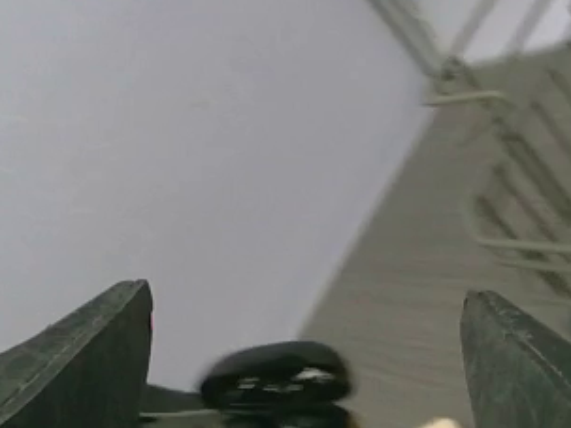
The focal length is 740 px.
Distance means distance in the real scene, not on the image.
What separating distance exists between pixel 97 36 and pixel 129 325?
65.1 cm

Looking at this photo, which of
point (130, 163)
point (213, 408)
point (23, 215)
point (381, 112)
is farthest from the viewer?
point (381, 112)

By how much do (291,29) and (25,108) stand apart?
1.065 ft

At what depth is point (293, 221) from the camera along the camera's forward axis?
0.865m

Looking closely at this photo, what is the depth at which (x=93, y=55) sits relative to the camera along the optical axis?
738 millimetres

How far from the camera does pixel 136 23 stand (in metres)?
0.764

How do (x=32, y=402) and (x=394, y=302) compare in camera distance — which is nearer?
(x=32, y=402)

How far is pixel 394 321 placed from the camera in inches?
27.62

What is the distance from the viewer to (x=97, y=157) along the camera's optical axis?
73.8 centimetres

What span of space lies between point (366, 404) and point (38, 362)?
577mm

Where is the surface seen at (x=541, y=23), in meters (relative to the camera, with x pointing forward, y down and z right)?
(0.829, -0.217, 0.292)

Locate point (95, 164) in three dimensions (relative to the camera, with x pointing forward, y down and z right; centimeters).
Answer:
(73.6, -4.8, -18.7)

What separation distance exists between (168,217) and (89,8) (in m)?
0.223

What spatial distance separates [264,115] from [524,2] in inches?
12.70

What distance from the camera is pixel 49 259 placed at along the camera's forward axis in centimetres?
71.1

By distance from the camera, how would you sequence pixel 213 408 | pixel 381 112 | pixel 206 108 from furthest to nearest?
pixel 381 112, pixel 206 108, pixel 213 408

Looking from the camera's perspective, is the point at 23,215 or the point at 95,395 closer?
the point at 95,395

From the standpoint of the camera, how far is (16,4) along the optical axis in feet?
2.289

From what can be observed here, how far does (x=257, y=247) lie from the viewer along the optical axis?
838 mm

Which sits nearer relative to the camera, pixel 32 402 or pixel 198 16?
pixel 32 402

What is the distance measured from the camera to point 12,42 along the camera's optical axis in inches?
27.40

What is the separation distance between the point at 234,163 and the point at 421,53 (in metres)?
0.318

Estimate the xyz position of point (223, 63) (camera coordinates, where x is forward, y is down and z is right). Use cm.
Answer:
(82.0, -16.6, -6.8)
